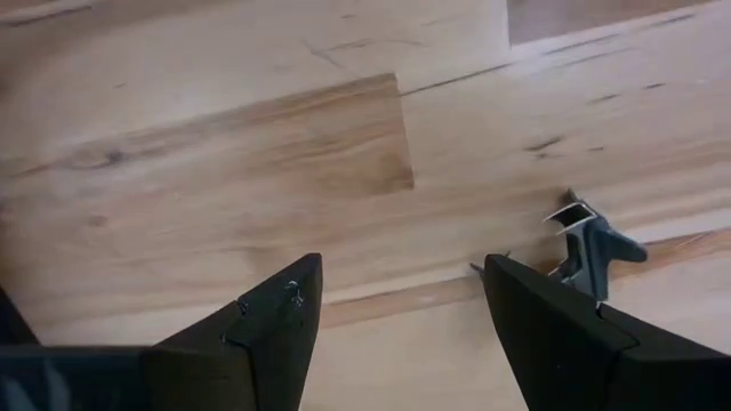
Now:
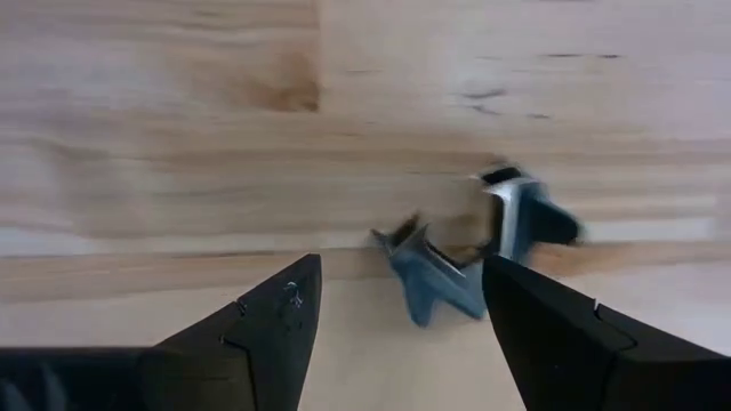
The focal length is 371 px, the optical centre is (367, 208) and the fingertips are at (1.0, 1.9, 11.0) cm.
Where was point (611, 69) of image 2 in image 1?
[655, 96]
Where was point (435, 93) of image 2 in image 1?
[502, 153]
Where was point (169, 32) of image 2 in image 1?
[305, 161]
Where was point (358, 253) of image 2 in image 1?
[463, 281]
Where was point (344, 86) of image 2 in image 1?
[429, 166]
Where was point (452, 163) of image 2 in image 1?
[528, 201]
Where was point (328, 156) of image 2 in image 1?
[427, 217]
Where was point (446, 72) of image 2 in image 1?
[508, 136]
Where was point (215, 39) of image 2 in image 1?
[335, 158]
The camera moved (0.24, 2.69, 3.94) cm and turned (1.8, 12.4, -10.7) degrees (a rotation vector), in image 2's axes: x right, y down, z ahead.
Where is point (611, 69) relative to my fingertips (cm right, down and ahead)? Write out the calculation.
Same point in image 1: (655, 96)
Lens distortion: small
With the camera's turn undone = (655, 96) rotated by (-1.8, -12.4, 10.7) degrees = (554, 163)
Parallax in y = 163 − 69 = 94 px
Pixels from centre = 163 − 208 = -45 px
Depth = (focal length × move down − pixels from centre × move ahead) ÷ parallax = (371 × 2.69 − (-45) × 3.94) ÷ 94 = (997.99 − (-177.3)) ÷ 94 = 1175.29 ÷ 94 = 12.5 cm
Right of the camera = (x − centre x) × depth ÷ focal length = (611 − 367) × 12.5 ÷ 371 = 8.2 cm
Down from the camera = (y − centre y) × depth ÷ focal length = (69 − 208) × 12.5 ÷ 371 = -4.7 cm
From the fingertips = (right, down, depth) − fingertips = (8.2, -4.7, 12.5) − (1.0, 1.9, 11.0) = (7.2, -6.6, 1.5) cm
Between the fingers? no
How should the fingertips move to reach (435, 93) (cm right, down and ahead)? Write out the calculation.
Same point in image 1: (502, 153)
Lens distortion: small
With the camera's turn undone = (502, 153) rotated by (-1.8, -12.4, 10.7) degrees = (423, 185)
Parallax in y = 185 − 93 = 92 px
Pixels from centre = 185 − 208 = -23 px
Depth = (focal length × move down − pixels from centre × move ahead) ÷ parallax = (371 × 2.69 − (-23) × 3.94) ÷ 92 = (997.99 − (-90.62)) ÷ 92 = 1088.61 ÷ 92 = 11.8 cm
Right of the camera = (x − centre x) × depth ÷ focal length = (435 − 367) × 11.8 ÷ 371 = 2.2 cm
Down from the camera = (y − centre y) × depth ÷ focal length = (93 − 208) × 11.8 ÷ 371 = -3.7 cm
From the fingertips = (right, down, depth) − fingertips = (2.2, -3.7, 11.8) − (1.0, 1.9, 11.0) = (1.2, -5.6, 0.8) cm
Between the fingers? no
